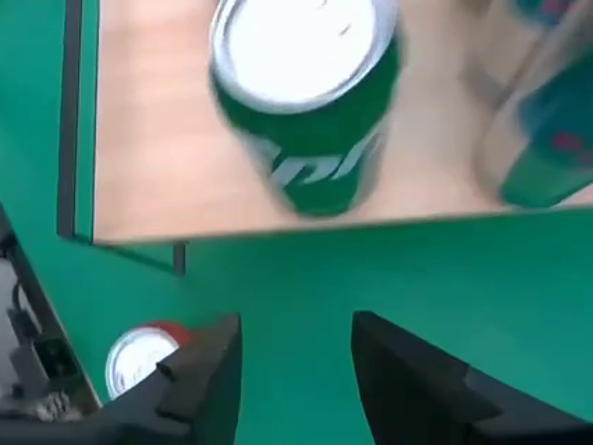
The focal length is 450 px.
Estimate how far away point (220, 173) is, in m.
0.273
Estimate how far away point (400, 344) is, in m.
0.083
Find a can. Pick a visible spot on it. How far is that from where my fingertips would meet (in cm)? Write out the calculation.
Where the fingertips would meet: pixel (294, 329), depth ≈ 10.9 cm
Can: pixel (306, 53), depth ≈ 13.7 cm
Forward = object depth - fingertip depth = 13.7 - 10.9 = 2.8 cm
Right of the fingertips ≈ 0.7 cm
Down from the fingertips ≈ -8.0 cm
Distance = sqrt(forward^2 + right^2 + down^2) = sqrt(2.8^2 + 0.7^2 + (-8.0)^2) = 8.5 cm
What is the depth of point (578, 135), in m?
0.148
